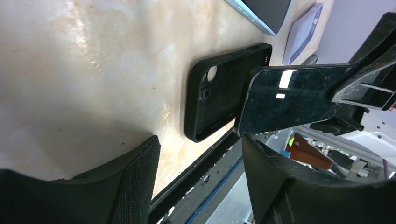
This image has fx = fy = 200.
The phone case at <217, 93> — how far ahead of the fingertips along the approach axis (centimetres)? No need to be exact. Along the tool axis, the phone case at <217, 93> sits beyond the tool tip by 6 centimeters.
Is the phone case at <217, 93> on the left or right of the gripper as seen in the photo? The lateral correction needed for the phone case at <217, 93> is to the right.
